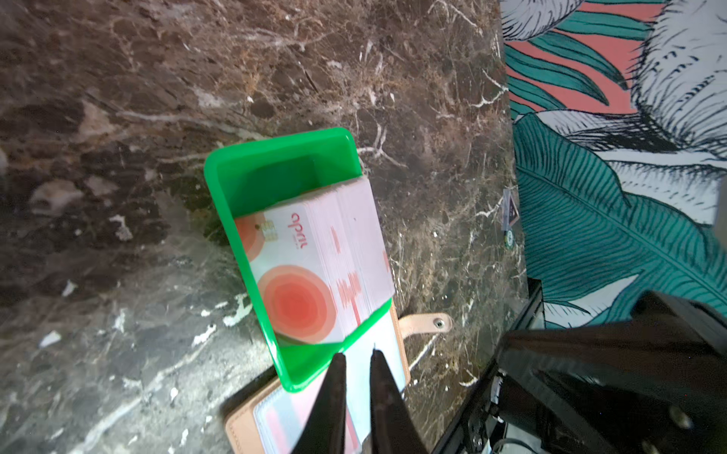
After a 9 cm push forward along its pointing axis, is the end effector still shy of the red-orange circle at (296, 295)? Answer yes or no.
No.
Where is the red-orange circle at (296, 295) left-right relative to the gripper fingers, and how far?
Just about 1.4 in left.
